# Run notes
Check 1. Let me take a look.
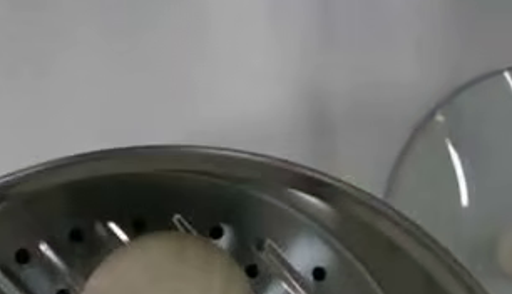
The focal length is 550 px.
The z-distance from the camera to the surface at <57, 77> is 367 mm.
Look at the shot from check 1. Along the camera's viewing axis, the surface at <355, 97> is 440 mm out.
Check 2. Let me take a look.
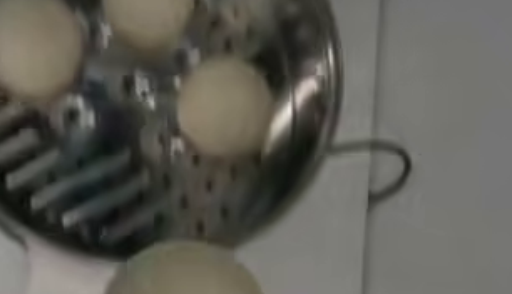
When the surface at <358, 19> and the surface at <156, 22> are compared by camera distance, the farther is the surface at <358, 19>.
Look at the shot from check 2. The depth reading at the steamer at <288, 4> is 434 mm.
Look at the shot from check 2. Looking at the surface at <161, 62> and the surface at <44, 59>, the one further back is the surface at <161, 62>.
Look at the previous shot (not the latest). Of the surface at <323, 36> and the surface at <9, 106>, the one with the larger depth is the surface at <323, 36>.
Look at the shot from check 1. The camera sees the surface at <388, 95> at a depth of 449 mm.
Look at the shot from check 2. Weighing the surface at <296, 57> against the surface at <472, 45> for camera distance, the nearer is the surface at <296, 57>.
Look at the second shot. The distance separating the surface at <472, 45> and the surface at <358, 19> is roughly 150 mm.
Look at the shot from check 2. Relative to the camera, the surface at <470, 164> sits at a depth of 705 mm.
